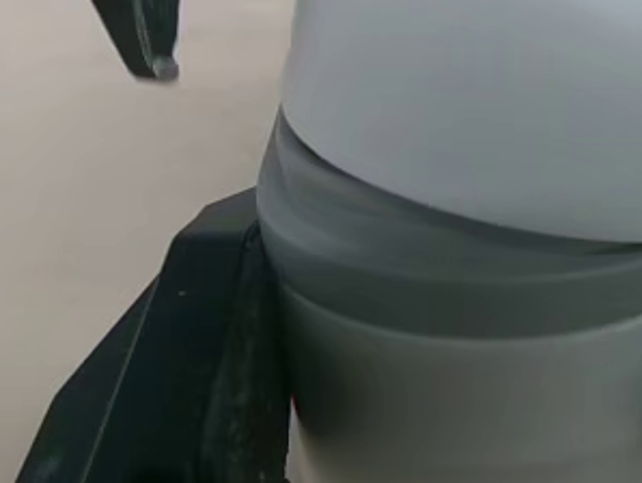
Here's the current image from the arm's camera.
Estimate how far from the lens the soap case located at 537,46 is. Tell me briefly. I'd estimate 5.8 cm.
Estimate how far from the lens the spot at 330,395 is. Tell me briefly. I'd estimate 8.1 cm.
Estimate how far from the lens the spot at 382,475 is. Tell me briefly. I'd estimate 8.3 cm.
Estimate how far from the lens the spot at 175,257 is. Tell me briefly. I'd estimate 7.7 cm.
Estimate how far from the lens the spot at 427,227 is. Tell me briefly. I'd estimate 6.5 cm.
